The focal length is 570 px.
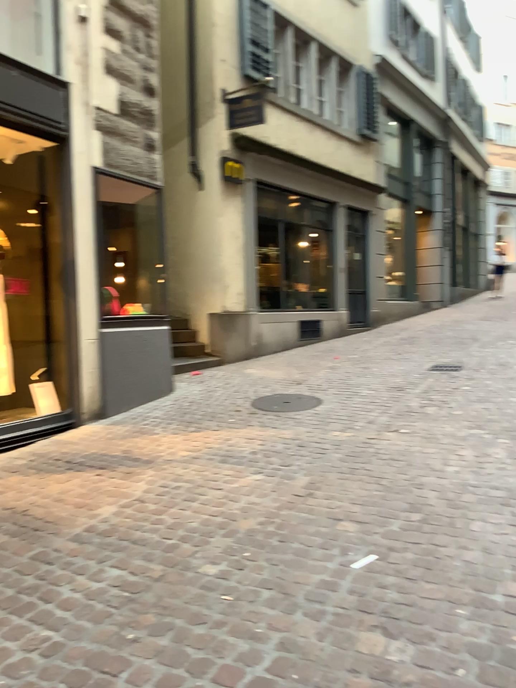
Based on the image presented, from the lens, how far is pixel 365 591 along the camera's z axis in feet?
7.45

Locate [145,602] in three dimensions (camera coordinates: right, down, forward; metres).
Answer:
(-0.46, 1.08, 2.32)

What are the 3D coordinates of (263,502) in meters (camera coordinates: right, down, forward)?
(0.04, 0.94, 3.24)

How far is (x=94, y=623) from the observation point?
221cm

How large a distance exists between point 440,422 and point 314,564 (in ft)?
7.73

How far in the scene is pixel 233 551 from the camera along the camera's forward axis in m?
2.69

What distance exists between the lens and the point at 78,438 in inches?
188

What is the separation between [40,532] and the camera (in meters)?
3.04

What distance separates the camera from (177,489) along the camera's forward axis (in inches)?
138

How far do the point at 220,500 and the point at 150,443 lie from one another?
136 centimetres

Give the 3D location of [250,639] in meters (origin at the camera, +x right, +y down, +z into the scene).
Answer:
(-0.02, 1.08, 2.04)

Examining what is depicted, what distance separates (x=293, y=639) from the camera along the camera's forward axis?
202 centimetres

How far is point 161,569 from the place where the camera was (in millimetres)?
2564

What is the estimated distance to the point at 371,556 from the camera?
2.54 m

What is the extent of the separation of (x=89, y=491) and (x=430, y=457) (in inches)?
86.6

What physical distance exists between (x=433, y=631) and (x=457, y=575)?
0.40 m
